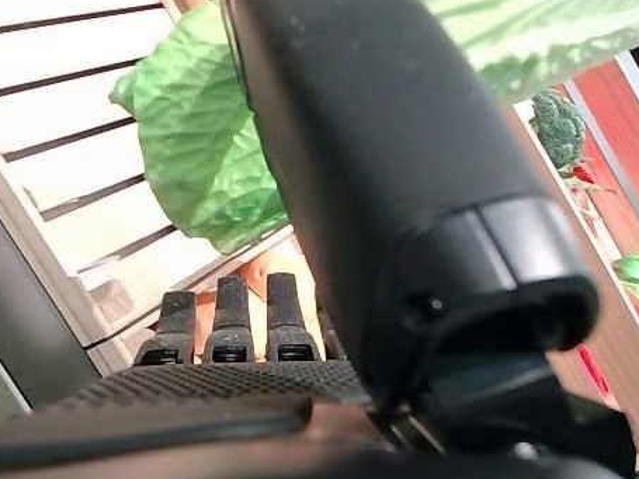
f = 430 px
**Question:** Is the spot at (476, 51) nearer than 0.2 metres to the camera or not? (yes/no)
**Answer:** Yes.

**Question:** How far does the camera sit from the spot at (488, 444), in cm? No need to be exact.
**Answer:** 6

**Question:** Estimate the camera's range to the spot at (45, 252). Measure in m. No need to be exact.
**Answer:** 0.32

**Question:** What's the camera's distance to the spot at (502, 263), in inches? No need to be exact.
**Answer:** 2

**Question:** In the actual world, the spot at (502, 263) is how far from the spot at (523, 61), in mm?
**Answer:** 97

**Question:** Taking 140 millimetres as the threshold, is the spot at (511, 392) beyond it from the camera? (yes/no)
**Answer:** No.

